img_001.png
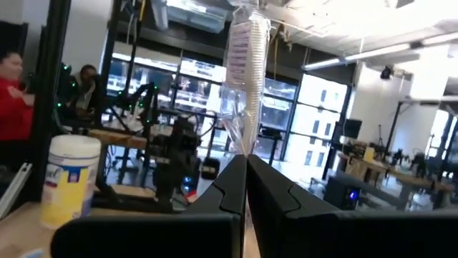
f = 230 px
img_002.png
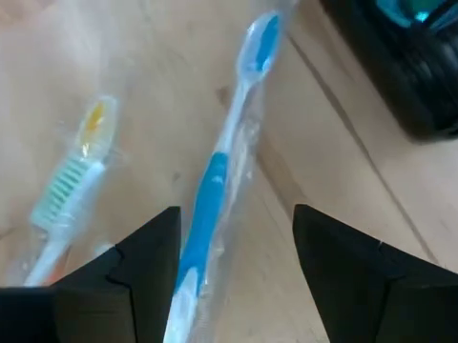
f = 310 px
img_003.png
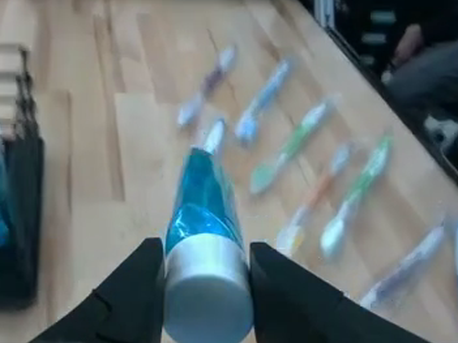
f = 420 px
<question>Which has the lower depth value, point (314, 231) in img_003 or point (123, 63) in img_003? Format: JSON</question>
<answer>{"estimate": "point (314, 231) in img_003"}</answer>
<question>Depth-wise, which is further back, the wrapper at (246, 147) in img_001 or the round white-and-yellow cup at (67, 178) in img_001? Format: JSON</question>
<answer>{"estimate": "round white-and-yellow cup"}</answer>
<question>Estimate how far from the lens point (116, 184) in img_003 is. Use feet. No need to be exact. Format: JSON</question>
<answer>{"estimate_ft": 1}</answer>
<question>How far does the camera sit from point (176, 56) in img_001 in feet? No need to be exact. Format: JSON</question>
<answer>{"estimate_ft": 14}</answer>
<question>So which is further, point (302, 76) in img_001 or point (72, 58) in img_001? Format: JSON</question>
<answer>{"estimate": "point (302, 76) in img_001"}</answer>
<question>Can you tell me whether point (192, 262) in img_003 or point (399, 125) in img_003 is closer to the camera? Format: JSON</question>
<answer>{"estimate": "point (192, 262) in img_003"}</answer>
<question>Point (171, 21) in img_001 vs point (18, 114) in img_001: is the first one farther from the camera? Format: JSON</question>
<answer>{"estimate": true}</answer>
